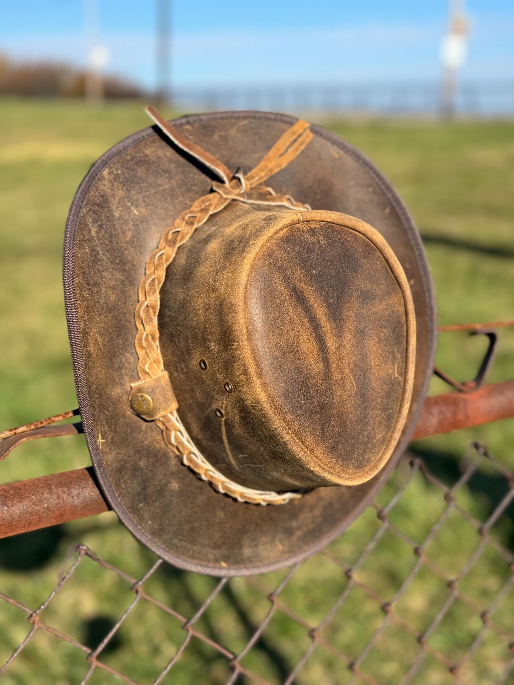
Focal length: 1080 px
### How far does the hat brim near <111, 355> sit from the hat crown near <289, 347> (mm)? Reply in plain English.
The hat crown near <289, 347> and the hat brim near <111, 355> sit about 137 millimeters from each other.

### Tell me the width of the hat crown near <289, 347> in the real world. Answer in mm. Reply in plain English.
To fit around the hat crown near <289, 347>, the fingers should spread 182 millimeters.

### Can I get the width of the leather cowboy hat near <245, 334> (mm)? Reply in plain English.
The width across the leather cowboy hat near <245, 334> works out to 348 millimeters.

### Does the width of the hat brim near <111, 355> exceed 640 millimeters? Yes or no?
no

